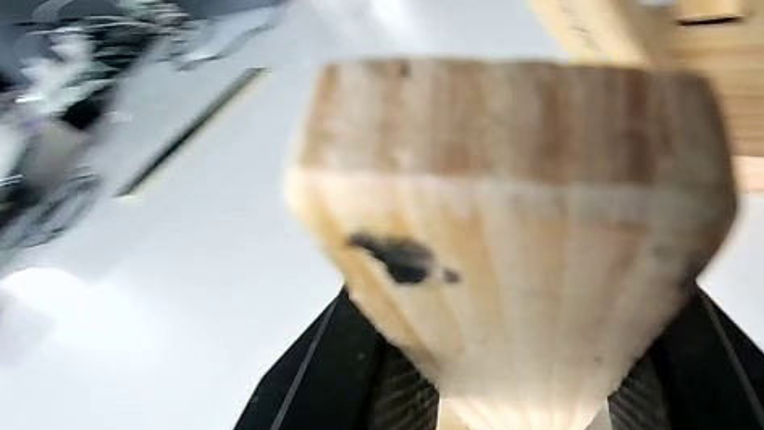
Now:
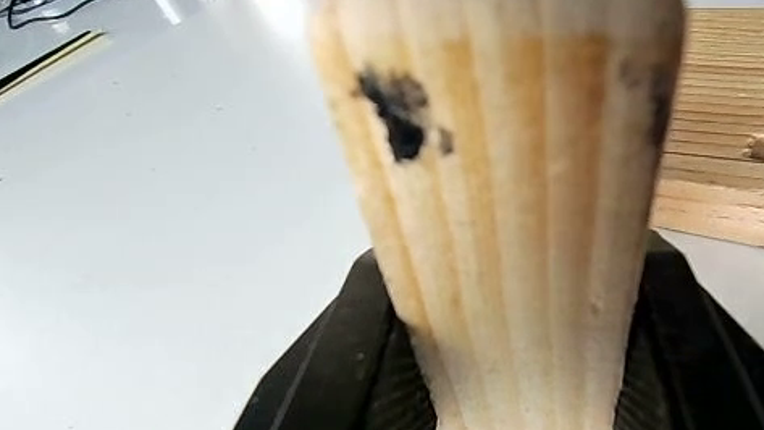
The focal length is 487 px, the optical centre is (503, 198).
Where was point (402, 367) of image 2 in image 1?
on the gripper
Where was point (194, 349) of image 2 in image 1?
hidden
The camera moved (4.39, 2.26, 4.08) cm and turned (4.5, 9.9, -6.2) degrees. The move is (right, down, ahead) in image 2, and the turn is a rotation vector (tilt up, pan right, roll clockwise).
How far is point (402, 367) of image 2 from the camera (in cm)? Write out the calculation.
Match in image 1: it moves with the camera, so can't triangulate
Estimated depth: about 6.3 cm
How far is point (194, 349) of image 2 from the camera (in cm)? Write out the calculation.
Match in image 1: hidden, so can't triangulate
Estimated depth: about 18.6 cm
